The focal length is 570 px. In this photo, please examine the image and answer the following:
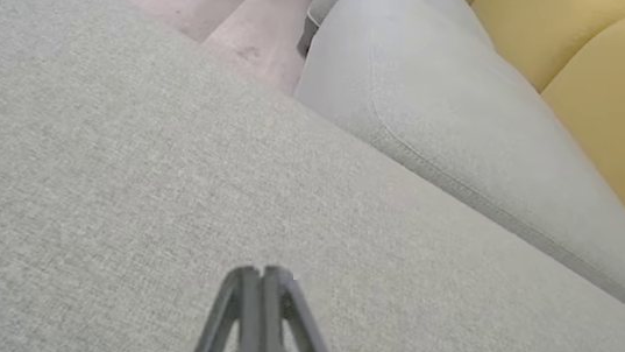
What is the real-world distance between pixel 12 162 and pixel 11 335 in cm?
7.8

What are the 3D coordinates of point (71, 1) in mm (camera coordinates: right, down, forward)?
(-152, -110, 358)

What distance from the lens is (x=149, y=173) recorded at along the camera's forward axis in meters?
0.249

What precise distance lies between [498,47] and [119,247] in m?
2.065

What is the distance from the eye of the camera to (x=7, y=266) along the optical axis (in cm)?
17.3

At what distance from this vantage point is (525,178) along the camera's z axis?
0.727m

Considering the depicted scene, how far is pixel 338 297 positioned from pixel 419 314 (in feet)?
0.165

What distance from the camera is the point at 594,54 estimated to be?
1.565 meters

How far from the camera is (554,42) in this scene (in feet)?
5.781

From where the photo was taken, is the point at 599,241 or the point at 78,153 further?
the point at 599,241

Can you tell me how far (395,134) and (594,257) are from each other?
28.9 centimetres

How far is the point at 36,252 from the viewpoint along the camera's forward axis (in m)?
0.183

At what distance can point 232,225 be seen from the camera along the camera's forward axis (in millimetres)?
252

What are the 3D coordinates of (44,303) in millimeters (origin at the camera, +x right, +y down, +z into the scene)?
(-85, 40, 170)

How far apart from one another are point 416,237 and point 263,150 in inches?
4.14

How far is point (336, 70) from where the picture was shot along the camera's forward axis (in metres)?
0.935

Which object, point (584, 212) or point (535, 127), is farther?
point (535, 127)

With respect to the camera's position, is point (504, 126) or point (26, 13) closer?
point (26, 13)

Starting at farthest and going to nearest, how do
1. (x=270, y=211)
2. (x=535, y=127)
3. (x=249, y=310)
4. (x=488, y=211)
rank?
(x=535, y=127), (x=488, y=211), (x=270, y=211), (x=249, y=310)

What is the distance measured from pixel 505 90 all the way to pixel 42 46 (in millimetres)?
903

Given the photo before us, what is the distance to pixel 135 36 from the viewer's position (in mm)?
367

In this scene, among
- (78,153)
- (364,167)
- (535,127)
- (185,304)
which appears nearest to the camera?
(185,304)

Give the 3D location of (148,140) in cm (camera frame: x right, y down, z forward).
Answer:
(-7.8, -1.7, 26.8)
